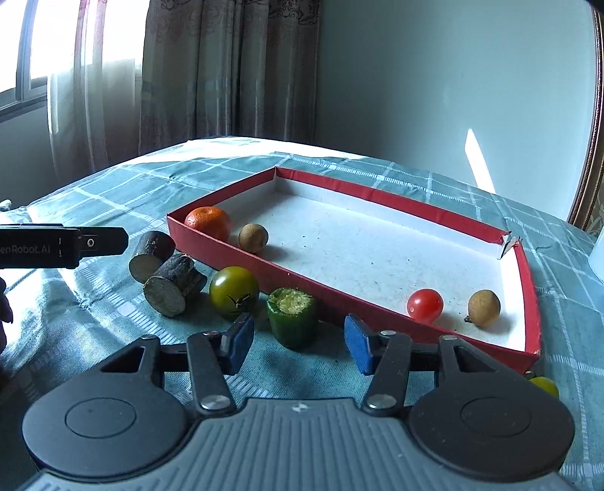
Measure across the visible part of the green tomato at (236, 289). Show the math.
Real size ≈ 3.3 cm
Edge pixels: (212, 302), (256, 279)
Size in pixels = sqrt((256 - 212)^2 + (302 - 279)^2) = 50 px
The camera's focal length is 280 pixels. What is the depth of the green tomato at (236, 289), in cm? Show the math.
Depth = focal length * real size / size in pixels = 280 * 3.3 / 50 = 18.5 cm
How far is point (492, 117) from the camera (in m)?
0.768
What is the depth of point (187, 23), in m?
0.676
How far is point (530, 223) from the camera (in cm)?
39.3
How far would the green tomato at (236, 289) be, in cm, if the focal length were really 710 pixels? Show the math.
Depth = focal length * real size / size in pixels = 710 * 3.3 / 50 = 46.9 cm
